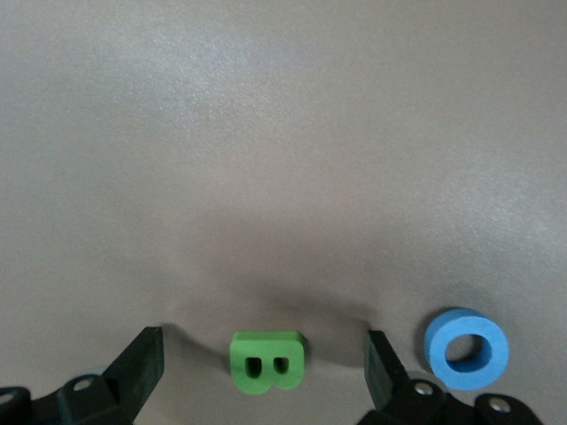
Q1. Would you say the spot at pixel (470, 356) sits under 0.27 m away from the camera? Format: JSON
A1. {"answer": true}

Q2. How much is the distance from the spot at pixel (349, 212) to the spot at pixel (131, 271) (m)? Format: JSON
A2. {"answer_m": 0.097}

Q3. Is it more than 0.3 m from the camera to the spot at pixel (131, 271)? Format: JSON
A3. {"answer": false}

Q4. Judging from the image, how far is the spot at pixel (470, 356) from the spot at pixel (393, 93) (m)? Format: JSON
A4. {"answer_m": 0.116}

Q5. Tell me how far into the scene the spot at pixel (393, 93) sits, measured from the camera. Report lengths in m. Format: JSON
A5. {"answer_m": 0.134}

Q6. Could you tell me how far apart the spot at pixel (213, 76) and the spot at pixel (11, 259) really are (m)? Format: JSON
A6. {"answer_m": 0.119}

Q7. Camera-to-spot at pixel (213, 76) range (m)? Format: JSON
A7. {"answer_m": 0.136}

